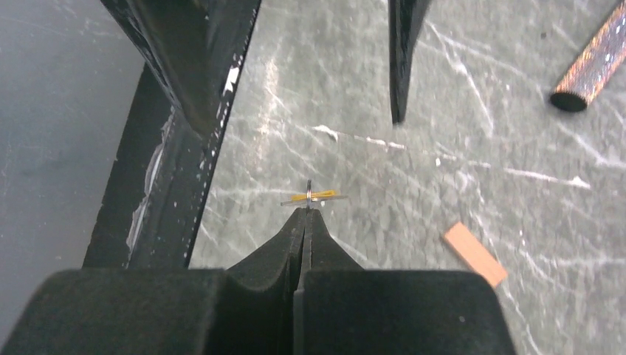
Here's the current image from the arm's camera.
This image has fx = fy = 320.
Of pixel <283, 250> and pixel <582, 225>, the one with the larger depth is pixel <582, 225>.
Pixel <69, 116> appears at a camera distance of thirty-nine centimetres.
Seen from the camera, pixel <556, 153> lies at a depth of thirty-seven centimetres.
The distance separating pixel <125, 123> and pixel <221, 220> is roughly seventeen centimetres.
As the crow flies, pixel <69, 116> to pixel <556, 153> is fifty-nine centimetres.
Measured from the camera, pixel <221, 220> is thirty-seven centimetres away.
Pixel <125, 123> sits thirty-nine centimetres from the camera.
